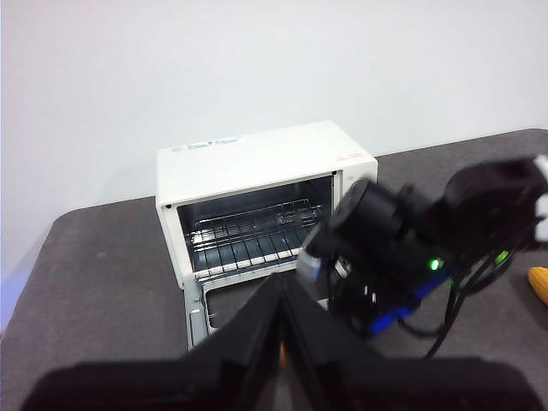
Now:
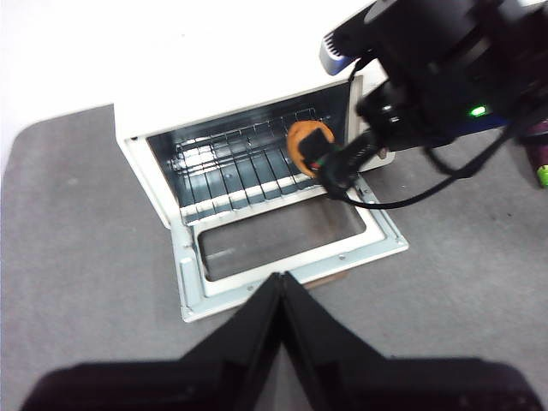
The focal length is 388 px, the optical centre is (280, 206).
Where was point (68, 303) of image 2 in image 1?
[85, 349]
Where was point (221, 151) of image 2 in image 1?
[231, 230]
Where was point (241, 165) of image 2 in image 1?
[248, 242]
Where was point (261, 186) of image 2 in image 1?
[264, 257]
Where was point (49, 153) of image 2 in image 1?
[83, 233]
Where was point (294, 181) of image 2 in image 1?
[291, 253]
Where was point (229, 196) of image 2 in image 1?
[236, 264]
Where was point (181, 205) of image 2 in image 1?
[194, 270]
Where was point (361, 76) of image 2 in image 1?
[341, 171]
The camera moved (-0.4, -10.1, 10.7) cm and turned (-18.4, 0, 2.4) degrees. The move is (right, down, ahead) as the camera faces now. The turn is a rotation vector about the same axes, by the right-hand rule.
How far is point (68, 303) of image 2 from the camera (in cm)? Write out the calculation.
In image 1: (85, 349)
Lens distortion: small
Without the rotation = (85, 349) rotated by (18.4, 0, -2.4) degrees = (101, 226)
Parallax in y = 226 − 303 = -77 px
Pixels from centre = 226 − 206 = 20 px
Depth = (focal length × move down − pixels from centre × move ahead) / parallax = (388 × (-10.1) − 20 × 10.7) / (-77) = (-3918.8 − 214) / (-77) = -4132.8 / (-77) = 53.7 cm
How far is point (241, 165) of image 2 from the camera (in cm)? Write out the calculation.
In image 1: (248, 242)
Lens distortion: small
Without the rotation = (248, 242) rotated by (18.4, 0, -2.4) degrees = (246, 117)
Parallax in y = 117 − 165 = -48 px
Pixels from centre = 117 − 206 = -89 px
Depth = (focal length × move down − pixels from centre × move ahead) / parallax = (388 × (-10.1) − (-89) × 10.7) / (-48) = (-3918.8 − (-952.3)) / (-48) = -2966.5 / (-48) = 61.8 cm
